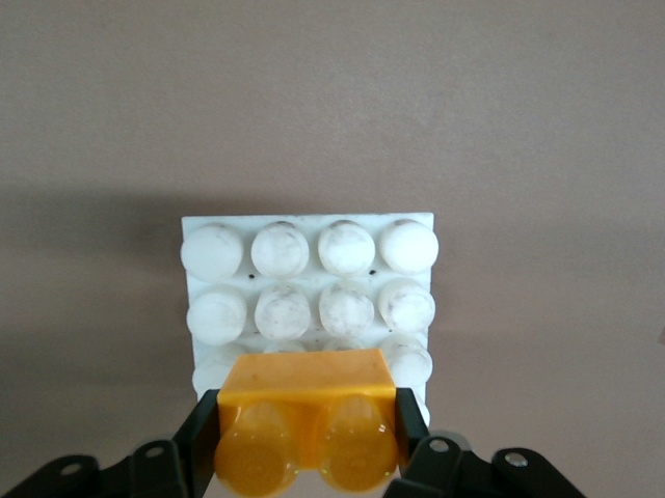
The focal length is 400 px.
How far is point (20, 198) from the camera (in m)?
0.19
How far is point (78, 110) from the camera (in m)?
0.19
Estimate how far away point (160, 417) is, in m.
0.22
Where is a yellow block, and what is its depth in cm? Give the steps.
Location: (296, 410)
Opposite edges: (221, 426), (393, 419)
Apparent size = √((393 − 221)² + (426 − 419)²) = 172 px
Real size ≈ 6.0 cm
Depth = focal length × real size / apparent size = 400 × 6.0 / 172 = 14.0 cm
